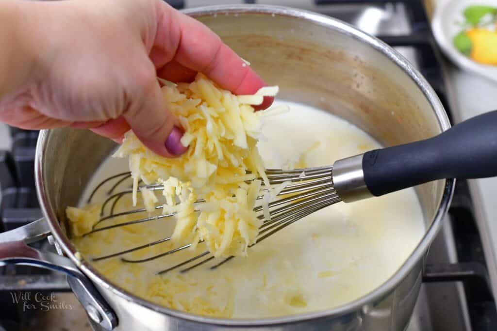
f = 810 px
need width of the metal ferrule on whisk at (350, 179)
Report lengths in centimeters.
=> Roughly 2.2cm
What gripper opening do I need for the pile of grated cheese at (206, 167)? Report lengths in centimeters.
=> Roughly 8.0cm
What is the distance between the pile of grated cheese at (206, 167) and the metal ferrule on whisk at (350, 179), measured point to point? Report lengths in centimeters.
=> Roughly 7.5cm
Please report the distance between the lens and the pile of grated cheese at (206, 167). Report lengths in centimeters.
=> Roughly 41.1cm
